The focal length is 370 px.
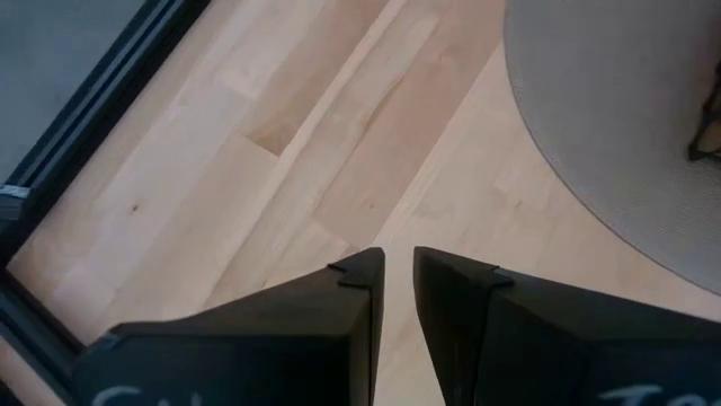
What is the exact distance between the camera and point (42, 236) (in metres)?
0.280

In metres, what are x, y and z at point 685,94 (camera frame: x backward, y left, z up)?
(-0.239, -0.214, 0.075)

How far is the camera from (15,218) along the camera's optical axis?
28.4 cm

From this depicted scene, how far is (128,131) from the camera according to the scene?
0.983 feet

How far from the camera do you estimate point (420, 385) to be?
0.212 metres

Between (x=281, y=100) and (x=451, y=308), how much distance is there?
0.249 m

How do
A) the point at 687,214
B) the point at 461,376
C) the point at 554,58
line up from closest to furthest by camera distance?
the point at 461,376 → the point at 687,214 → the point at 554,58

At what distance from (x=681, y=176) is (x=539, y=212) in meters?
0.088

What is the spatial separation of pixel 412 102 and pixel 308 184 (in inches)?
3.87

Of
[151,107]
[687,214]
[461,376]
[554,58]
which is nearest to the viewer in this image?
[461,376]

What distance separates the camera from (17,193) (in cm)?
28.4

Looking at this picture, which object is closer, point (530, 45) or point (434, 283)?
point (434, 283)

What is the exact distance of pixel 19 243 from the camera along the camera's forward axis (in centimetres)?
28.1

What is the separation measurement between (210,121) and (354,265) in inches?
10.11

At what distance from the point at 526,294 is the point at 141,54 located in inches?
13.97

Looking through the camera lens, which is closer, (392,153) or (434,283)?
(434,283)

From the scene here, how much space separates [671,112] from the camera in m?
0.237

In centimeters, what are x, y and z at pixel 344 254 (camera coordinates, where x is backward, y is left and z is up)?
(-24.3, 1.3, -3.1)

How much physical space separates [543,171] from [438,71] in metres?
0.106

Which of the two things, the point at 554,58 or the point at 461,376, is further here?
the point at 554,58

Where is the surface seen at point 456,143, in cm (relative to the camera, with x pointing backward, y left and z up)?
(-25.5, -6.5, 4.4)

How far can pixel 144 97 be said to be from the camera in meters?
0.308

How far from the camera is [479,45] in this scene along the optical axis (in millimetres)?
276
